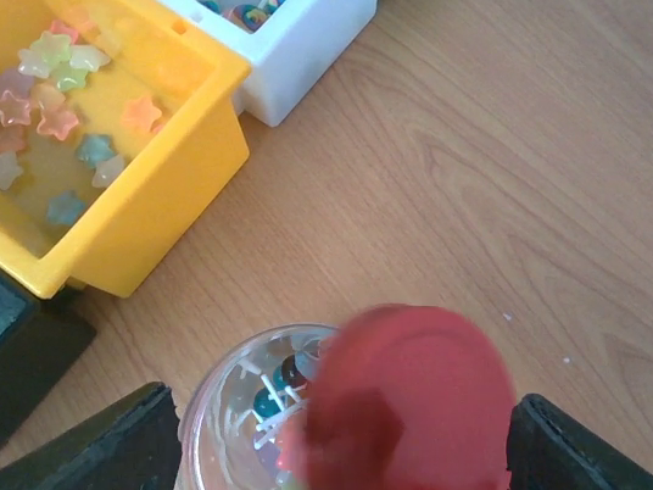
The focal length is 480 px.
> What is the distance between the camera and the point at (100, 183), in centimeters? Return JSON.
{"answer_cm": 26.0}
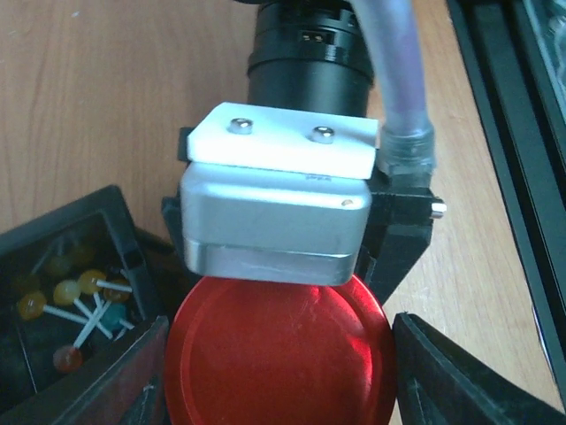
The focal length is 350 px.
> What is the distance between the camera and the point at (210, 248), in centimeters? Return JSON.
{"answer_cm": 7.6}
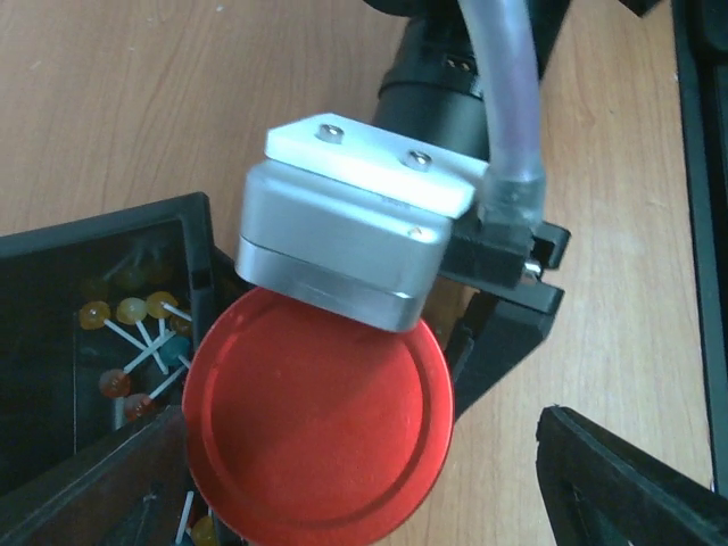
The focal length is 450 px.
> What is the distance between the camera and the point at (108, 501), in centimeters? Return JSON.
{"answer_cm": 6.8}
